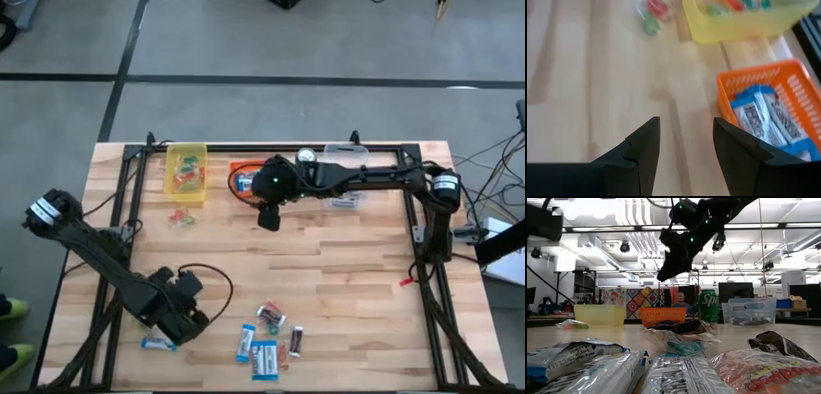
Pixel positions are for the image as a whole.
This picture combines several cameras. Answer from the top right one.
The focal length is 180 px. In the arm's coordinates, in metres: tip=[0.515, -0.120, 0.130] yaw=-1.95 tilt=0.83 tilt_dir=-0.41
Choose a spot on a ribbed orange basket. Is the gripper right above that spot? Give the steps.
Ribbed orange basket: pixel (784, 87)
Spot straight below the gripper: (680, 157)
Gap right in the picture: about 0.141 m
Gap up in the picture: about 0.086 m
Picture right, in the arm's axes = (cos(yaw), sin(yaw)) = (cos(-1.95), sin(-1.95)) = (-0.370, -0.929)
Picture up, in the arm's axes = (-sin(yaw), cos(yaw)) = (0.929, -0.370)
Move = gap right * picture right + gap up * picture up = 0.141 * (-0.370, -0.929) + 0.086 * (0.929, -0.370) = (0.028, -0.163) m
New position = tip + move = (0.515, -0.120) + (0.028, -0.163) = (0.543, -0.283) m
Length of the move = sqrt(0.028^2 + (-0.163)^2) = 0.165 m
Lined up (within 0.02 m)? 0.165 >= 0.02, so no
